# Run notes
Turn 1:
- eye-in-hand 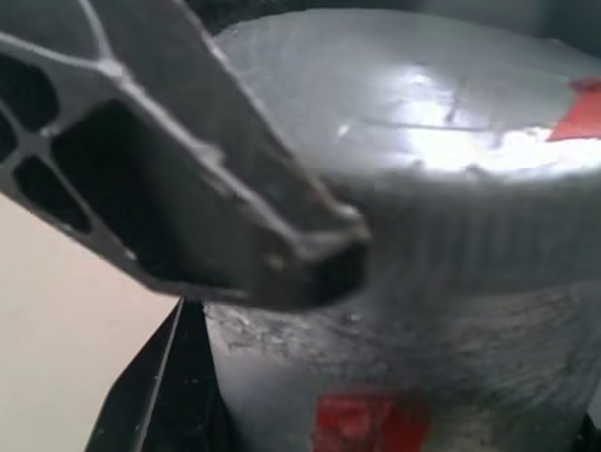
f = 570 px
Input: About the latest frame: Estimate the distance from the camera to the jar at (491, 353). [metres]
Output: 0.053m
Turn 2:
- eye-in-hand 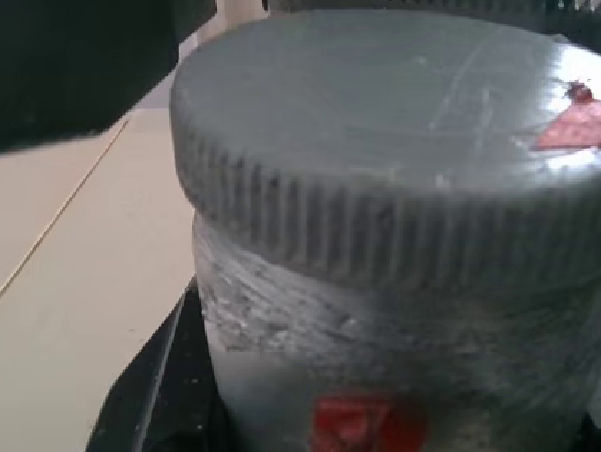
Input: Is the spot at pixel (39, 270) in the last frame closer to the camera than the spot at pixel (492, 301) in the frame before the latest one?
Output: no
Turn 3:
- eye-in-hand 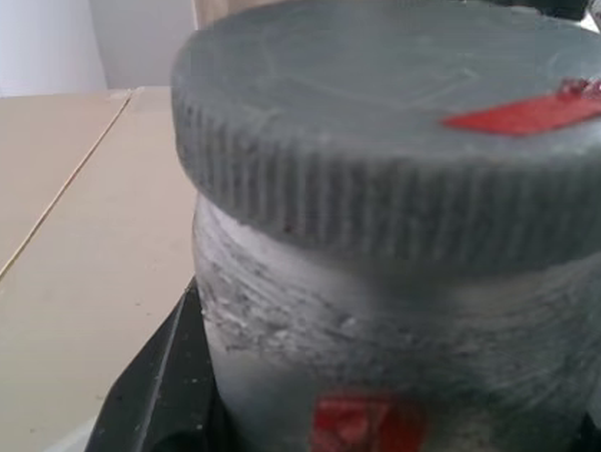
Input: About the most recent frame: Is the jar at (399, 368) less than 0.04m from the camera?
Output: no
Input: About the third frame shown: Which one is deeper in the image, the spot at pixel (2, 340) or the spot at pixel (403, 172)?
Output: the spot at pixel (2, 340)
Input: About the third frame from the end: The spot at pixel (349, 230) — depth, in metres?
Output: 0.051m
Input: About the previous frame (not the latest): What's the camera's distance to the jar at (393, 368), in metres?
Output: 0.053m
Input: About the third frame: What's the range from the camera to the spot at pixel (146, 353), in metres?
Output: 0.070m
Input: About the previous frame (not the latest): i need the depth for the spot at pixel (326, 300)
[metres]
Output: 0.052m
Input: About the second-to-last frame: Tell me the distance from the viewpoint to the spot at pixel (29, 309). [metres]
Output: 0.358m
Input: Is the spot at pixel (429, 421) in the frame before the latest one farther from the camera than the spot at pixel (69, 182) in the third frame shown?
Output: no
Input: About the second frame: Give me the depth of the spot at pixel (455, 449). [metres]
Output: 0.056m
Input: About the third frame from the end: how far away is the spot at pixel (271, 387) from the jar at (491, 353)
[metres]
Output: 0.022m
